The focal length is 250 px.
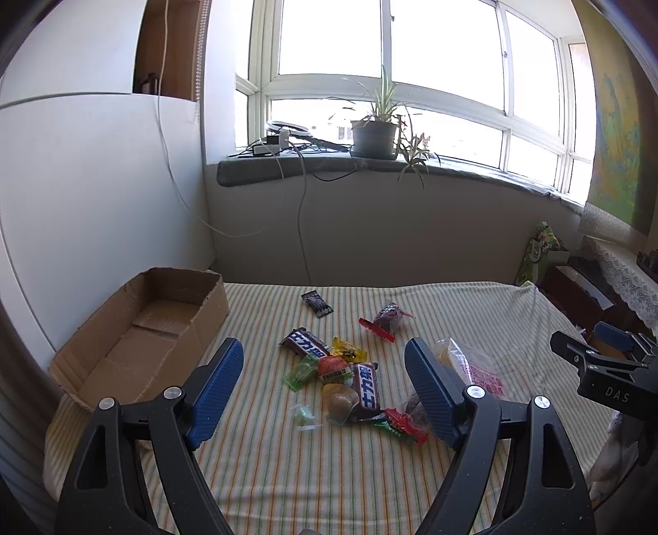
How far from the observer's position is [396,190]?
2.266 ft

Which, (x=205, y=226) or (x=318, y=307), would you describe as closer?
(x=318, y=307)

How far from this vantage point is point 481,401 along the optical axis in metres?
0.062

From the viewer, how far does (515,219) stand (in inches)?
28.63

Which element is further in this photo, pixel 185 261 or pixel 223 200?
pixel 223 200

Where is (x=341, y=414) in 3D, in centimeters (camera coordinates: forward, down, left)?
(21.7, 13.6, -1.7)

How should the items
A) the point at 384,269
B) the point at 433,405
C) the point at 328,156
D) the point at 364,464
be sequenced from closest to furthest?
the point at 433,405, the point at 364,464, the point at 328,156, the point at 384,269

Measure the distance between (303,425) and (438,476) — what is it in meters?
0.144

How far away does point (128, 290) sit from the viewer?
32.1 centimetres

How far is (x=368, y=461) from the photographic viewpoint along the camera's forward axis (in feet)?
0.602

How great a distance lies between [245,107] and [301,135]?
1.384 feet

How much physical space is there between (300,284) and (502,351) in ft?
2.104

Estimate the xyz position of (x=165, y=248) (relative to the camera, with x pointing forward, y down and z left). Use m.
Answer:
(0.506, -0.058, 0.371)

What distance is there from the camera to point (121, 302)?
302mm

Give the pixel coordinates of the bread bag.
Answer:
(473, 366)

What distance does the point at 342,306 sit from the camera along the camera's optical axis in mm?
394

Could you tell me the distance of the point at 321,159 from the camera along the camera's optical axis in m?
0.651

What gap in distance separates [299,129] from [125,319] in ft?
4.005
